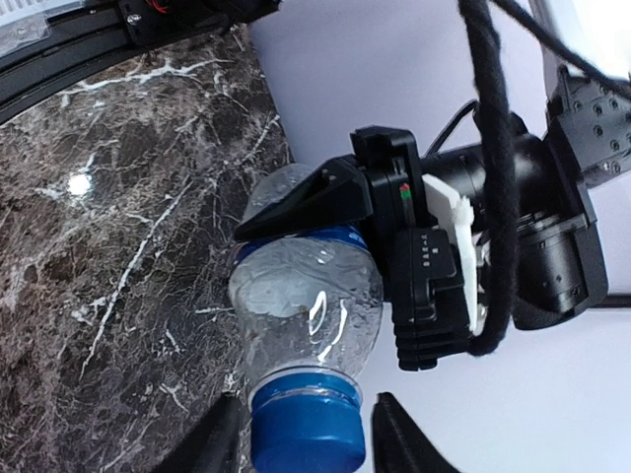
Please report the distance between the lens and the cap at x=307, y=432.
The cap at x=307, y=432 sits about 6.7 centimeters away.
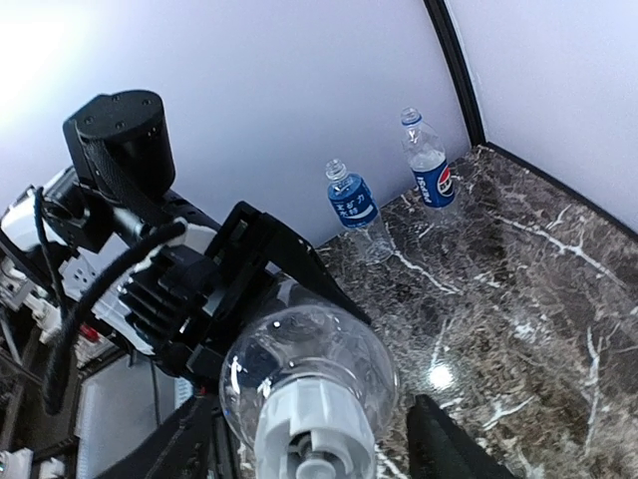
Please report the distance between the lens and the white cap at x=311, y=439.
The white cap at x=311, y=439 sits about 7.0 centimeters away.
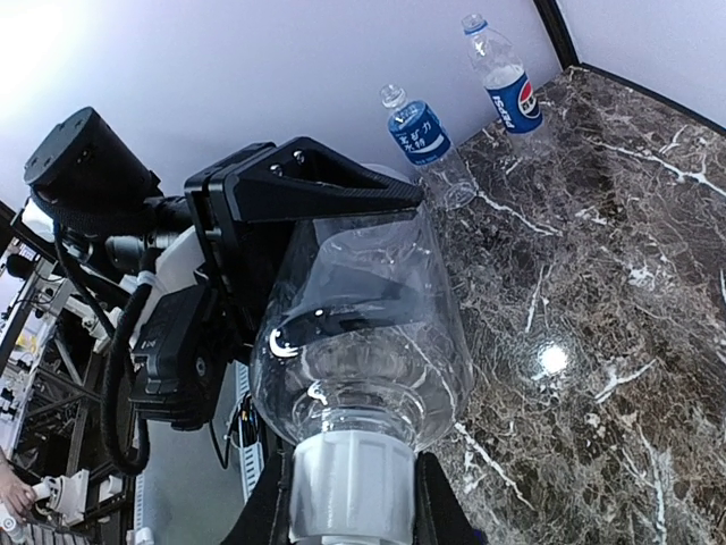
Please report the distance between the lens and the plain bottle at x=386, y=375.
The plain bottle at x=386, y=375 sits about 10.0 centimeters away.
